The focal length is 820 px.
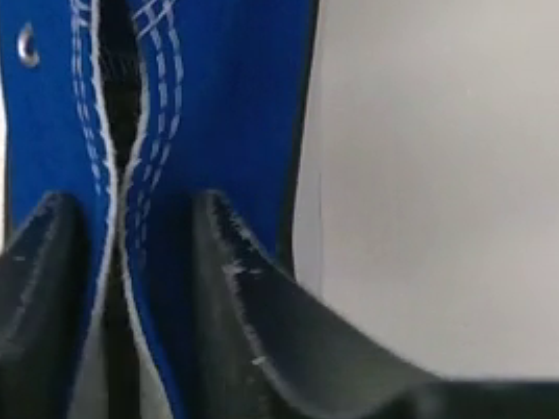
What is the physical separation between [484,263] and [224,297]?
0.897 feet

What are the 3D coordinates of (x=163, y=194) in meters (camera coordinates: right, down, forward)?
(-0.019, -0.002, 0.132)

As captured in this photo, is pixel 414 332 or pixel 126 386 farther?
pixel 414 332

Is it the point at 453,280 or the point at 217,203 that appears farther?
the point at 453,280

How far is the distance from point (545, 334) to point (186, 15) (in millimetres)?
261

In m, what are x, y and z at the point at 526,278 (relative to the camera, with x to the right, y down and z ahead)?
(0.099, 0.027, 0.356)

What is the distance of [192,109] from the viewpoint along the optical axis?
0.438ft

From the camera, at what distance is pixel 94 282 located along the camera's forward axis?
0.408 ft

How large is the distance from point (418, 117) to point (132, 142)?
26.2cm

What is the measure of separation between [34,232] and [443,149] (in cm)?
27.8

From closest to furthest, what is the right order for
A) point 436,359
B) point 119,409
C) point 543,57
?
point 119,409, point 436,359, point 543,57

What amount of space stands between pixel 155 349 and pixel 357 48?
0.284 meters

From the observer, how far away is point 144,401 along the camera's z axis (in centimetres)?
12.7

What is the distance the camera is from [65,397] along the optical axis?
0.110 m

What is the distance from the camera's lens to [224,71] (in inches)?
5.44

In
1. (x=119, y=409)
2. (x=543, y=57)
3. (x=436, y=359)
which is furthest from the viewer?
(x=543, y=57)

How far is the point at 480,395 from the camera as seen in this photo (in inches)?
1.44

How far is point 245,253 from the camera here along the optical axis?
0.113 m

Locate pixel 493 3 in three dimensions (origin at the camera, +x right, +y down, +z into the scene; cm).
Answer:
(9.9, -9.7, 39.0)

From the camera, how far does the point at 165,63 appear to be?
130 mm

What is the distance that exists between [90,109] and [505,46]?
29.6cm

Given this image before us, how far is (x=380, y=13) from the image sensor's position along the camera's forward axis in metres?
0.391
